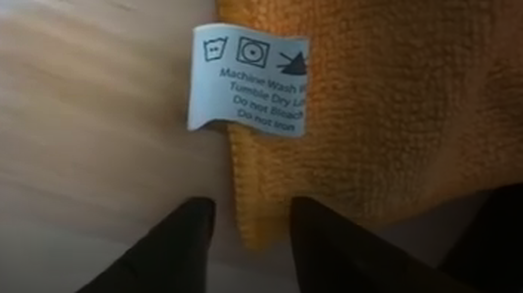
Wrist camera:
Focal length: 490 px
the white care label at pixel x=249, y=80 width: 1.9 cm
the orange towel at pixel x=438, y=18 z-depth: 8.0 cm
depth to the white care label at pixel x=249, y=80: 7.8 cm
